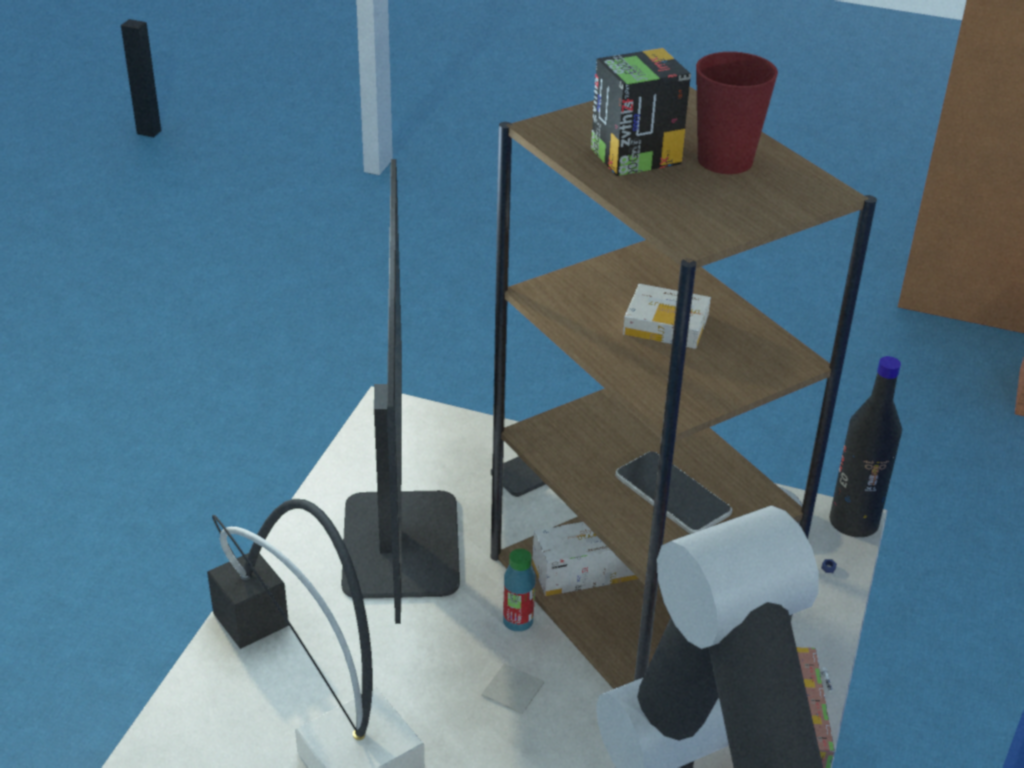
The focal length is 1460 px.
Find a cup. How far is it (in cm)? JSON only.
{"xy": [731, 108], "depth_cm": 157.2}
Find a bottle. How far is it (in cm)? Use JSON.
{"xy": [519, 591], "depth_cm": 198.0}
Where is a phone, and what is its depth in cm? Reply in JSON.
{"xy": [684, 494], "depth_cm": 188.8}
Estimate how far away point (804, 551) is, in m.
1.392
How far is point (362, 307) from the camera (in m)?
4.270
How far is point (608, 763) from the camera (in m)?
1.854
